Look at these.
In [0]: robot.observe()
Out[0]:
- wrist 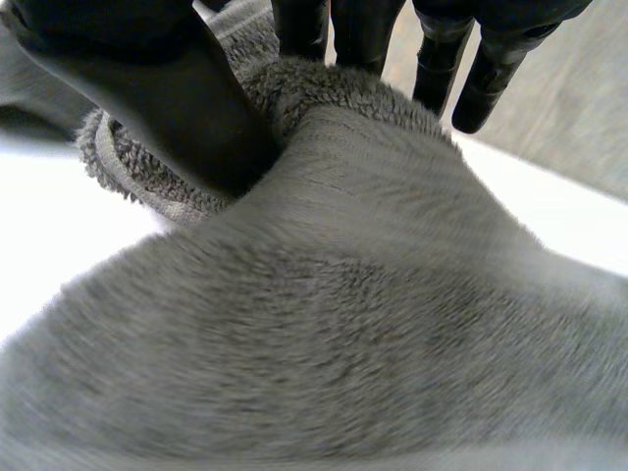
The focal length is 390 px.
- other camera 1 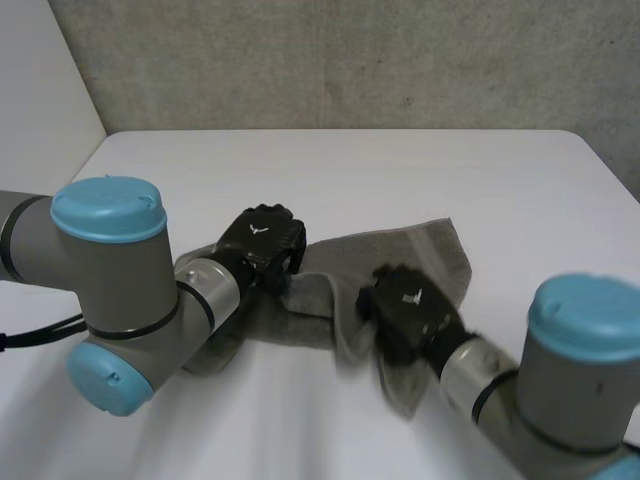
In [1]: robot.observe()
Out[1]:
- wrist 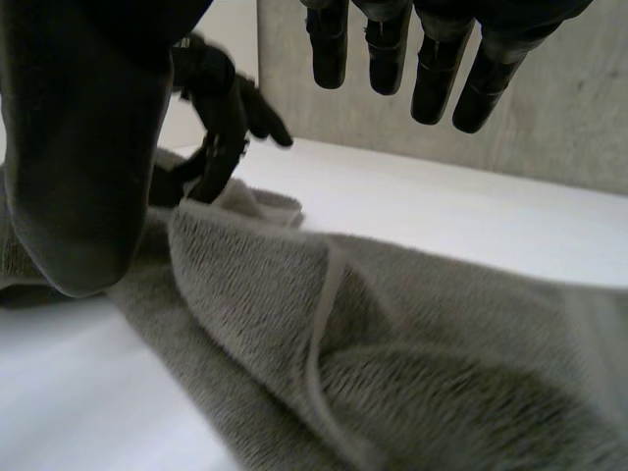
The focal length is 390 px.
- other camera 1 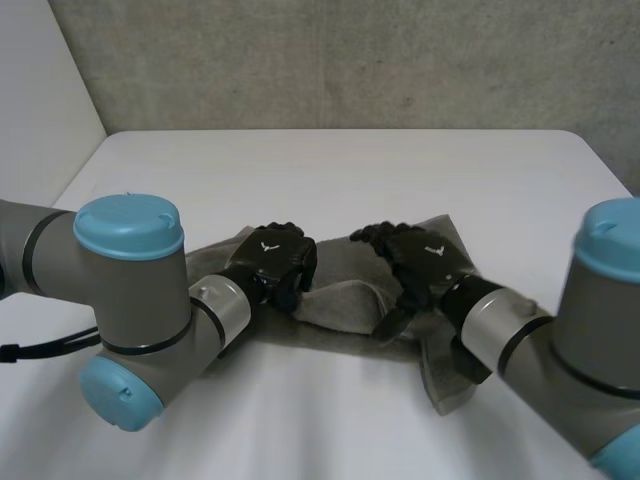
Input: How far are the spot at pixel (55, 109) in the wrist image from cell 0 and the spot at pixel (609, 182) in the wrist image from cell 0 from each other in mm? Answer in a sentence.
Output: A string stretched from the spot at pixel (55, 109) in the wrist image from cell 0 to the spot at pixel (609, 182) in the wrist image from cell 0 would measure 706 mm.
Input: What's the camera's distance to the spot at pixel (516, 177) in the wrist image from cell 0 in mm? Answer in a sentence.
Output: From the lens, the spot at pixel (516, 177) in the wrist image from cell 0 is about 553 mm away.
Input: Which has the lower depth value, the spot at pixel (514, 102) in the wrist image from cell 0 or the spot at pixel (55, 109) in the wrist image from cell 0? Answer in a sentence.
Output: When the spot at pixel (514, 102) in the wrist image from cell 0 and the spot at pixel (55, 109) in the wrist image from cell 0 are compared by distance to the camera, the closer is the spot at pixel (55, 109) in the wrist image from cell 0.
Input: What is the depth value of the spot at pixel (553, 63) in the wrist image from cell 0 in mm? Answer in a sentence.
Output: The spot at pixel (553, 63) in the wrist image from cell 0 is at a depth of 601 mm.
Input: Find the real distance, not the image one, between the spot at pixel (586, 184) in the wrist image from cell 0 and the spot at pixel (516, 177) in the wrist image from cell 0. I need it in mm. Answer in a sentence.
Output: The spot at pixel (586, 184) in the wrist image from cell 0 and the spot at pixel (516, 177) in the wrist image from cell 0 sit about 147 mm from each other.
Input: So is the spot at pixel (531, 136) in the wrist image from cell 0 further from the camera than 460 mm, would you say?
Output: yes
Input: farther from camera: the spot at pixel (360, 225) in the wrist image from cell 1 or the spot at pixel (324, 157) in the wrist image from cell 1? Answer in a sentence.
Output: Of the pair the spot at pixel (360, 225) in the wrist image from cell 1 and the spot at pixel (324, 157) in the wrist image from cell 1, the one farther out is the spot at pixel (324, 157) in the wrist image from cell 1.
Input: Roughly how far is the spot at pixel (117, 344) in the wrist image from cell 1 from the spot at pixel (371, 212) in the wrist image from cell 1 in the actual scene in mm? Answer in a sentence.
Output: From the spot at pixel (117, 344) in the wrist image from cell 1 to the spot at pixel (371, 212) in the wrist image from cell 1 it is 320 mm.
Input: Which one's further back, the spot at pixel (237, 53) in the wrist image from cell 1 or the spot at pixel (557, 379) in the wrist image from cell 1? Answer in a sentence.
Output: Between the spot at pixel (557, 379) in the wrist image from cell 1 and the spot at pixel (237, 53) in the wrist image from cell 1, the one that lies farther from the camera is the spot at pixel (237, 53) in the wrist image from cell 1.
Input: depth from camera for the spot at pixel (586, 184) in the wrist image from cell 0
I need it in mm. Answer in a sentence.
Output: The picture puts the spot at pixel (586, 184) in the wrist image from cell 0 at a depth of 604 mm.
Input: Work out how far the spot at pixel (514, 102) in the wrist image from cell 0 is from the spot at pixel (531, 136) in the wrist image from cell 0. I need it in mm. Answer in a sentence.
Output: The real-world distance between the spot at pixel (514, 102) in the wrist image from cell 0 and the spot at pixel (531, 136) in the wrist image from cell 0 is approximately 65 mm.
